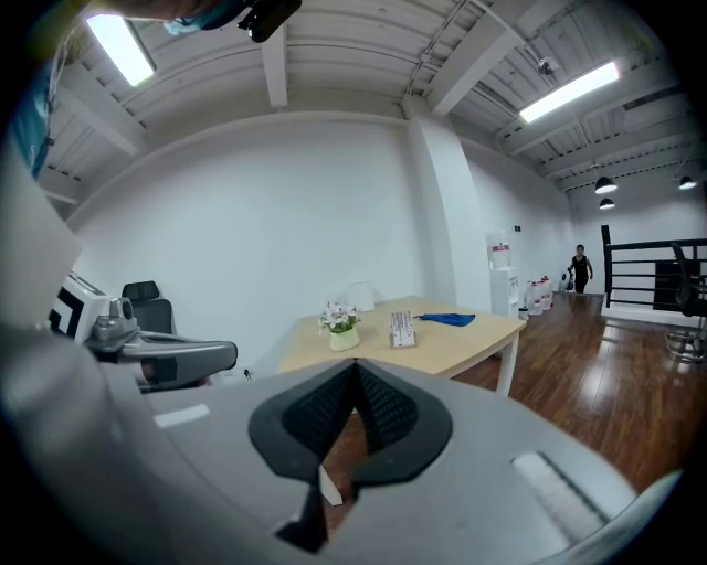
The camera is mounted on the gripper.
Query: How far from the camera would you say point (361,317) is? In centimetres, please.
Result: Point (361,317) sits about 108 centimetres away.
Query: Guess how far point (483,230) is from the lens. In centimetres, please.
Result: It's 139 centimetres away.
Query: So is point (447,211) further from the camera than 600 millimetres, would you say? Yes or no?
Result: Yes
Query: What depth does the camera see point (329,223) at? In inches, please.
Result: Maybe 52 inches.
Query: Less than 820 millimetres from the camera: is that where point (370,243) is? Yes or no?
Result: No
